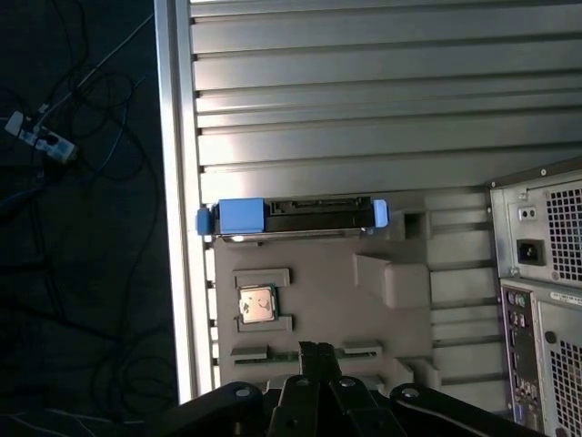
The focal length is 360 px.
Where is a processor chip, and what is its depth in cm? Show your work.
Pixel: (257, 299)
Edges: (239, 305), (274, 303)
Apparent size = √((274 - 239)² + (305 - 303)²) = 35 px
Physical size ≈ 3.4 cm
Depth = focal length · physical size / apparent size = 360 · 3.4 / 35 = 35.0 cm
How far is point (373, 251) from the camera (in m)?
0.367
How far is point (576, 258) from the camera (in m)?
0.284
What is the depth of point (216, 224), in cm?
21.7
